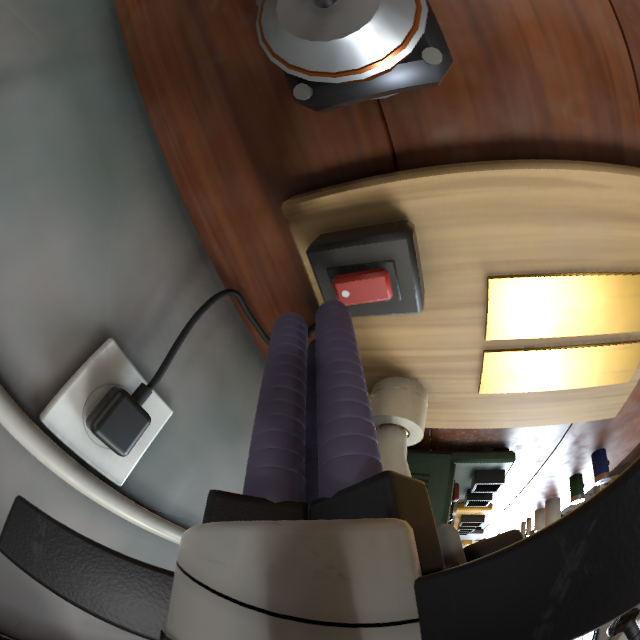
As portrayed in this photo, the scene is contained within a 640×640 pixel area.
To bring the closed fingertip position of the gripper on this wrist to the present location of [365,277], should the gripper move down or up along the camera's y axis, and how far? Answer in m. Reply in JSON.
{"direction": "up", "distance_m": 0.024}

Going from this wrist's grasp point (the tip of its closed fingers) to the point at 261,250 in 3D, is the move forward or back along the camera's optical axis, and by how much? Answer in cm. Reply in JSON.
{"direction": "forward", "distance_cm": 7.5}

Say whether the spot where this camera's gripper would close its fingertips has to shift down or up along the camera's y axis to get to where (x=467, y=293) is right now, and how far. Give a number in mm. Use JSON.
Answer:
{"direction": "up", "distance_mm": 19}

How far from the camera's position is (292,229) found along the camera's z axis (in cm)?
16.9

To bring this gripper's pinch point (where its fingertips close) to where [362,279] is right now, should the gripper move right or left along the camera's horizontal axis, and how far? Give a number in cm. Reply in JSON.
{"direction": "right", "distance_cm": 2.4}

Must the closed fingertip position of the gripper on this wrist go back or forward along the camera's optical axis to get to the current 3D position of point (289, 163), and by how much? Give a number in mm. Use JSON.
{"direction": "forward", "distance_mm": 21}

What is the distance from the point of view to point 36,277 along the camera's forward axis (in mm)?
108

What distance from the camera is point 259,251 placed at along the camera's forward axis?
21.7 centimetres

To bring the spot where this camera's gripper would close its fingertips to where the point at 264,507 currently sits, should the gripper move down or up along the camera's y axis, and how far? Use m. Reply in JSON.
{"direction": "down", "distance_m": 0.042}

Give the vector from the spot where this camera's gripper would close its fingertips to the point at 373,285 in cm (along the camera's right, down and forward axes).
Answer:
(3.0, -2.0, -0.4)

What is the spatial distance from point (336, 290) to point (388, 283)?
0.028m

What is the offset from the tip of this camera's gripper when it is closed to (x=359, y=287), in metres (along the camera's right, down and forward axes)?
(0.023, -0.019, -0.002)

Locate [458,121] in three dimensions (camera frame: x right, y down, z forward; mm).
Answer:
(77, -111, 110)

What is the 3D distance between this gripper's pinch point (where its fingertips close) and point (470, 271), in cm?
9.7

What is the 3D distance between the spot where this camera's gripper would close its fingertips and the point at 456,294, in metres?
0.091

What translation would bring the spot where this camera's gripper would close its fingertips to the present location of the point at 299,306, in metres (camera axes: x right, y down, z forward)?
(-0.016, -0.014, 0.099)

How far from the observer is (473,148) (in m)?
0.117

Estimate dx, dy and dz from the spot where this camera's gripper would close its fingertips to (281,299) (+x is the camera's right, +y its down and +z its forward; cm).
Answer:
(-3.2, -2.1, 10.1)

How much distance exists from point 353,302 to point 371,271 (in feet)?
0.065

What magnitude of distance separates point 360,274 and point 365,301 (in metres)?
0.015
